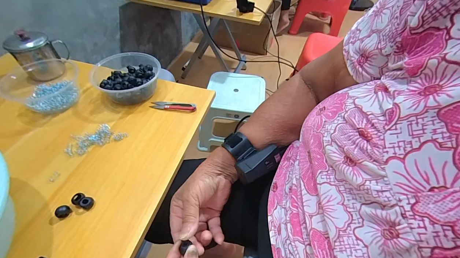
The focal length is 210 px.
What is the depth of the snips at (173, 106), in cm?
46.1
